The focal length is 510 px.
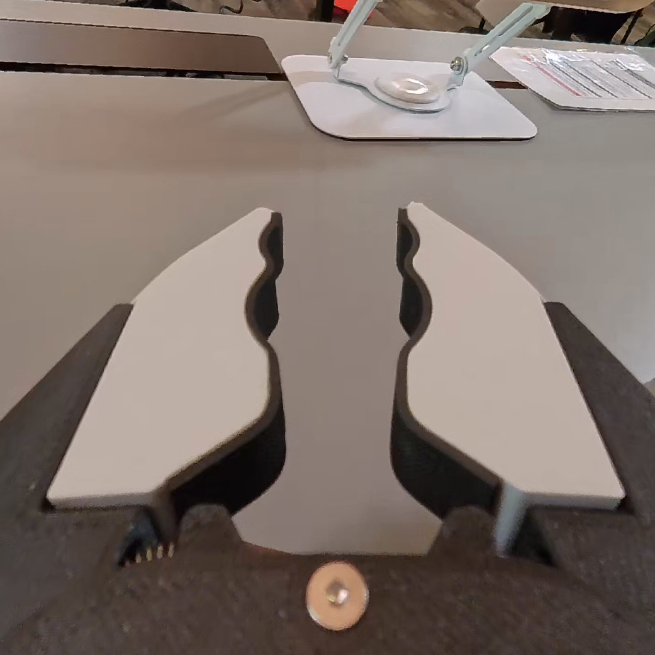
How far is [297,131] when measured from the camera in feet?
1.285

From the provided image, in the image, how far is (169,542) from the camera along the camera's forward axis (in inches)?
2.85

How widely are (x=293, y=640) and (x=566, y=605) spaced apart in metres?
0.026

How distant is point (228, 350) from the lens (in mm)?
86

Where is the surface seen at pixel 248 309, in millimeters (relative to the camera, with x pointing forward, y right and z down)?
(94, -14, -5)

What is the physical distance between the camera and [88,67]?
0.410 metres

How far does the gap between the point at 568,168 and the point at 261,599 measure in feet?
1.511

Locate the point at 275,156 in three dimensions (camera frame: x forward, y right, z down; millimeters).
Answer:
(361, -37, -131)

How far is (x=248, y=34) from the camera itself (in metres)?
0.515

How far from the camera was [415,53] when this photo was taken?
21.82 inches

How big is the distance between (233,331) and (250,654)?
48 millimetres

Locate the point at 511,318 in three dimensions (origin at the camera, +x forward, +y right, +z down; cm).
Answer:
(8.9, 3.3, -0.3)

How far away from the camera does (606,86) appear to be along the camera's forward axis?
0.580m

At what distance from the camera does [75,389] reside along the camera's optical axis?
3.18 inches

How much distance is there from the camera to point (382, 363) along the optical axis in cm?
25.4
